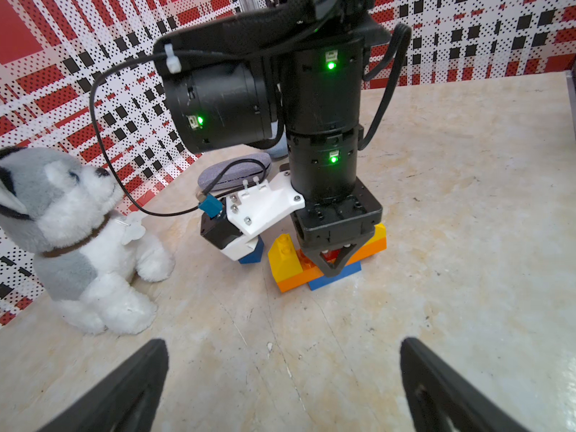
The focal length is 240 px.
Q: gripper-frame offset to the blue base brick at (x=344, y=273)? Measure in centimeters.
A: In the end effector's own frame, reaching the blue base brick at (x=344, y=273) takes a move of 7.4 cm to the right, 9.8 cm down and 16.0 cm forward.
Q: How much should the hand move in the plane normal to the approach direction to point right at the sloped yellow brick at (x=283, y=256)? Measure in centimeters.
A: The alignment correction needed for the sloped yellow brick at (x=283, y=256) in the gripper frame is 0.3 cm to the right and 6.5 cm down.
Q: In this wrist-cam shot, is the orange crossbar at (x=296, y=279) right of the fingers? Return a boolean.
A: true
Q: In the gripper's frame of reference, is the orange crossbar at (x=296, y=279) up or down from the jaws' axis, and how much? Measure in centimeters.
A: The up/down move of the end effector in its own frame that lines it up with the orange crossbar at (x=296, y=279) is 9.4 cm down.
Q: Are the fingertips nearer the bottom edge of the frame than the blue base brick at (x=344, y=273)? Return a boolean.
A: True.
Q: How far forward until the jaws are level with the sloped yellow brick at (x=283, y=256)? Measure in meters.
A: The sloped yellow brick at (x=283, y=256) is 0.146 m ahead.
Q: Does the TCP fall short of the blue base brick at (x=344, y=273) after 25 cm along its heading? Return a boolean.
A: false
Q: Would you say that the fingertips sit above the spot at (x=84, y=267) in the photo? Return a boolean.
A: False.
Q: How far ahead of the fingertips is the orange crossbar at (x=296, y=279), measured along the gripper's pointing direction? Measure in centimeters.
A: 14.5 cm from the fingertips.
